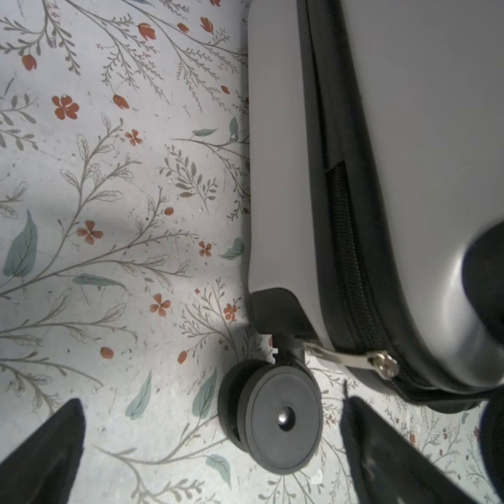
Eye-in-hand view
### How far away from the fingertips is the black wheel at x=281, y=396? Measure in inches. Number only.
3.7

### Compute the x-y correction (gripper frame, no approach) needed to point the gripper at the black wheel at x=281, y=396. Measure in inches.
right 1.7 / down 2.5

